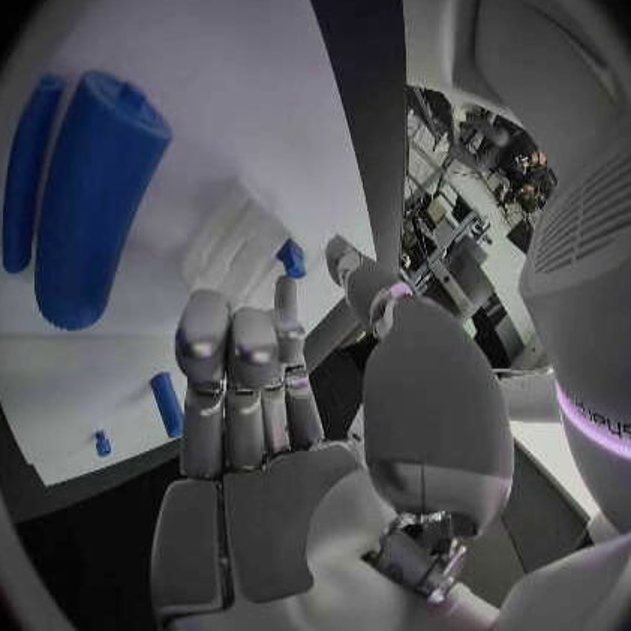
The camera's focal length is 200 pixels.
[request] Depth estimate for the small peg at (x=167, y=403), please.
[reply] Roughly 4.7 inches
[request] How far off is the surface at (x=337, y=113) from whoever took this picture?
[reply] Roughly 3.9 inches
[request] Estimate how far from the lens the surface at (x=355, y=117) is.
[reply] Roughly 4.2 inches
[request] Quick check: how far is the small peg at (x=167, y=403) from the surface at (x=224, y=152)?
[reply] Roughly 5.4 inches
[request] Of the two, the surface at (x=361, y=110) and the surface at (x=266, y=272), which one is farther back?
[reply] The surface at (x=266, y=272)
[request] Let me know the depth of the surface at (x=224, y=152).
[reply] Roughly 3.1 inches
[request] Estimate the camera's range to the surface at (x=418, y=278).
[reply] Roughly 45.3 inches
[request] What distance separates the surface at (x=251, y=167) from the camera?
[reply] Roughly 3.7 inches
